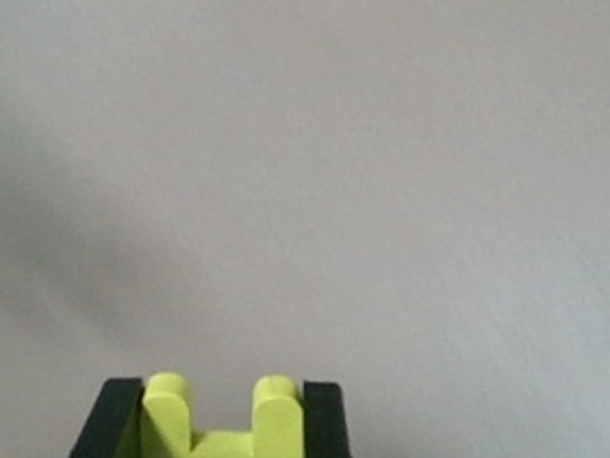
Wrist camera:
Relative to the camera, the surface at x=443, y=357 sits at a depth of 26.3 centimetres.
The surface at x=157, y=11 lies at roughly 24.5 centimetres from the camera.
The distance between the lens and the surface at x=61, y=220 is 24.6 centimetres.
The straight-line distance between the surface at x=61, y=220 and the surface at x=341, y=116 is 8.9 centimetres.
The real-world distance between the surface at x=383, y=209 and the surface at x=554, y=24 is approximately 7.9 centimetres.
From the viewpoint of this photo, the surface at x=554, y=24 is 25.9 centimetres away.
